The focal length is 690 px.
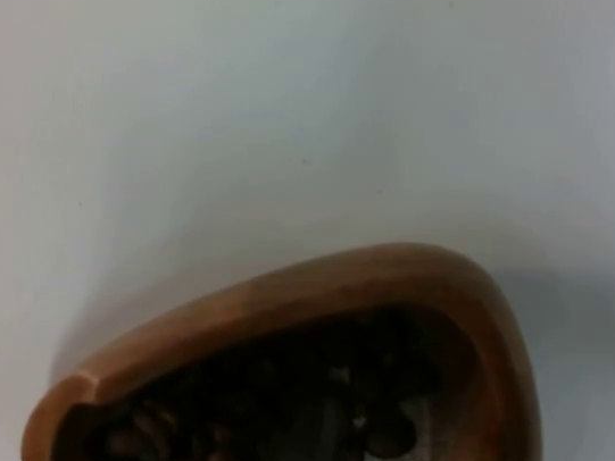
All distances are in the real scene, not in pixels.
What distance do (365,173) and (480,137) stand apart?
2.4 cm

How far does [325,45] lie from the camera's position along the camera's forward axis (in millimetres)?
141

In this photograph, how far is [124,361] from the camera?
0.13 metres

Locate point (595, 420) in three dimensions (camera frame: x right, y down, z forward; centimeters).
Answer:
(5.9, 3.9, 14.3)

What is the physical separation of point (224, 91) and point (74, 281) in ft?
0.16

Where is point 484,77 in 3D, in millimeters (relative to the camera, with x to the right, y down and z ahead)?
(35, -31, 141)

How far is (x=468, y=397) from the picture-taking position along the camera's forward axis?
131 millimetres

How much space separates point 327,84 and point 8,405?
9.5cm

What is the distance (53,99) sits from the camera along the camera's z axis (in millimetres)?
143

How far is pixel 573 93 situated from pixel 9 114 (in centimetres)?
11.4

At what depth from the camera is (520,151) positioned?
14.2 centimetres

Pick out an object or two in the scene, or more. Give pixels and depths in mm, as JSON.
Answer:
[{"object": "brown cup", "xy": [282, 375], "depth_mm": 137}]

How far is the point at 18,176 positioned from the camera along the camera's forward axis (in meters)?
0.14

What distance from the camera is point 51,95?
0.14 meters

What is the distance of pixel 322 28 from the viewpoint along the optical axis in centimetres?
14.1
